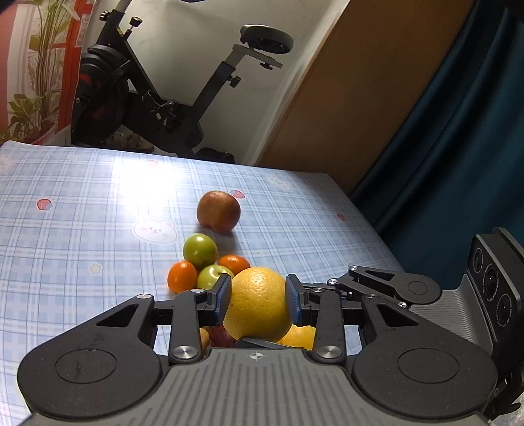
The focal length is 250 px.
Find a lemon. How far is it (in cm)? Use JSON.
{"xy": [257, 312], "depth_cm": 13.8}
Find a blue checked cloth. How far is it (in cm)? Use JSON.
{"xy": [95, 226], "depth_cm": 28.8}
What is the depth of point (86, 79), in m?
0.751
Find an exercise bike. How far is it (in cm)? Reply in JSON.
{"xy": [104, 104], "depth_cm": 85.7}
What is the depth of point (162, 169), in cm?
43.4
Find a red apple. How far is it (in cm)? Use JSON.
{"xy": [219, 209], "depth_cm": 35.0}
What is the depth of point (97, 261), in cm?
25.8
